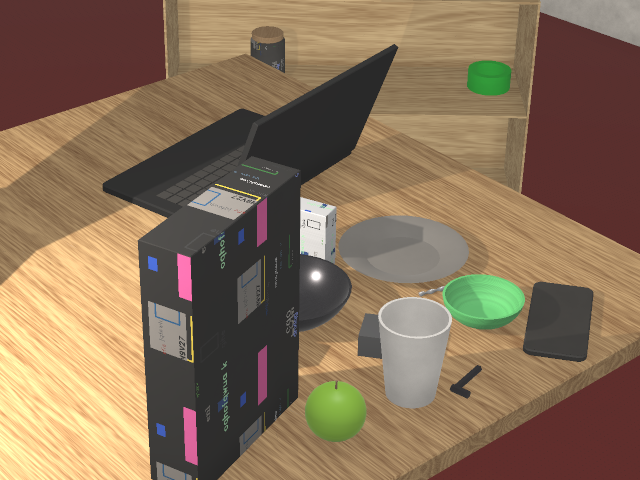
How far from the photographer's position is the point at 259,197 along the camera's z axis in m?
1.369

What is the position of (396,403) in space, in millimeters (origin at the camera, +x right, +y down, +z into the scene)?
(83, 178, 1555)

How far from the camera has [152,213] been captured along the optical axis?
1.905m

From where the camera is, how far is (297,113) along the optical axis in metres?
1.797

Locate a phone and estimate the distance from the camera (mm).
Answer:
[559, 322], 1686 mm

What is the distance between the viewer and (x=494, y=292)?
172.7 centimetres

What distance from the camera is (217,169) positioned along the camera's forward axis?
6.528 feet

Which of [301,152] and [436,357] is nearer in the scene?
[436,357]

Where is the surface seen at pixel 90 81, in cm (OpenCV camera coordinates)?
(-69.4, -47.9, 431.4)

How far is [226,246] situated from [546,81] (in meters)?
3.182

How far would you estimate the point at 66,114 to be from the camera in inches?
84.93

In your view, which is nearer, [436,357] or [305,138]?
[436,357]

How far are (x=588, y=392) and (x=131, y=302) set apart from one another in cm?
154.4

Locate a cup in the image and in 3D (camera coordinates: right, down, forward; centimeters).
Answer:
[411,354], at (9.6, 12.1, 150.5)

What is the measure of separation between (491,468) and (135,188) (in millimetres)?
1166

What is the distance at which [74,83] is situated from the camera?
4.299 m

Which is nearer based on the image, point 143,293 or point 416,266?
point 143,293

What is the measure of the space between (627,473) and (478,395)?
132.7 centimetres

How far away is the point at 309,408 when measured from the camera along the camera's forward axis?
1481 mm
